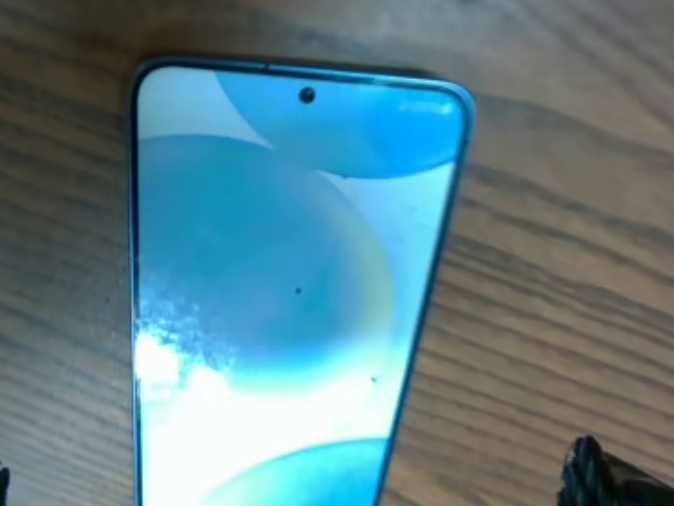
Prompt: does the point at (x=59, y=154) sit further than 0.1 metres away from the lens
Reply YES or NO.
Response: YES

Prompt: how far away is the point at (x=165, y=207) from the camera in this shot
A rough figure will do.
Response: 0.13 metres

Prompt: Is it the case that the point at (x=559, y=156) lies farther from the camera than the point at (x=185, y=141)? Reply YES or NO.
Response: YES

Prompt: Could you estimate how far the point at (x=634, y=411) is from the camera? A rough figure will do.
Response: 0.20 metres

